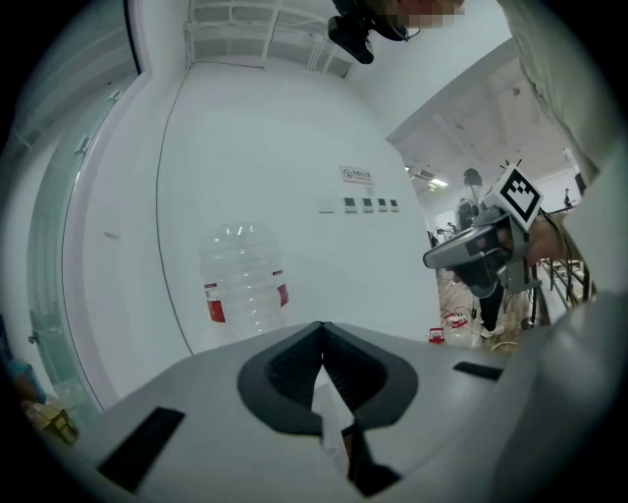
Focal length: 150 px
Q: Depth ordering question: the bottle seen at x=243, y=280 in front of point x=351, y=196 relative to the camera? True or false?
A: True
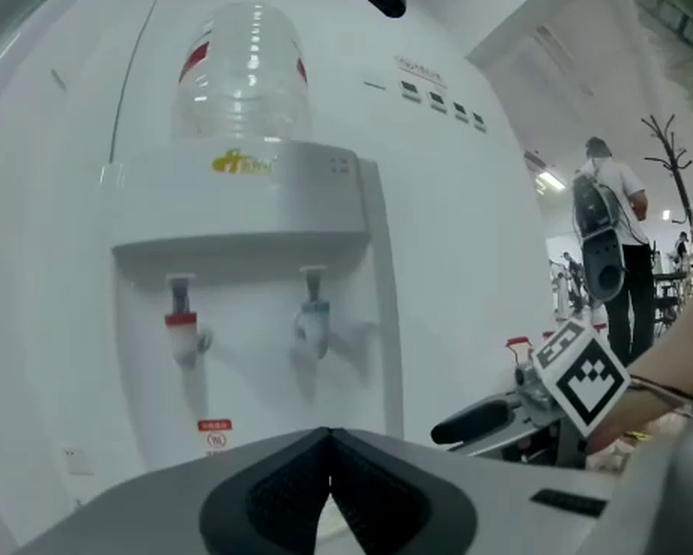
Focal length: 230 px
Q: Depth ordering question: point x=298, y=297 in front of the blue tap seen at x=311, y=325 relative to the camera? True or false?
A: False
